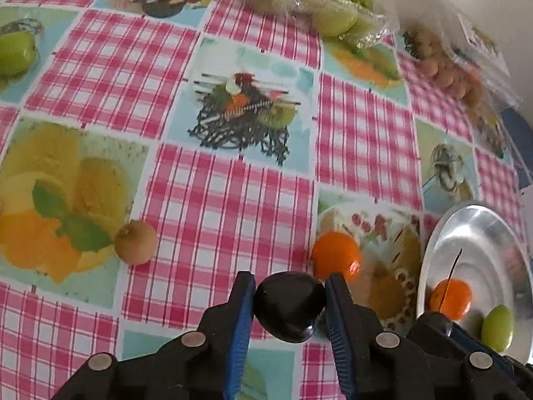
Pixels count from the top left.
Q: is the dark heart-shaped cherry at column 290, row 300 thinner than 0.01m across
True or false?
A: False
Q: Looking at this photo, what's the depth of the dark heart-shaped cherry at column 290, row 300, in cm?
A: 11.3
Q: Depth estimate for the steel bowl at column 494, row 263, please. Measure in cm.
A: 31.3
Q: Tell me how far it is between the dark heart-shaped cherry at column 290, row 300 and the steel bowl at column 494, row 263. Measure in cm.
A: 32.3
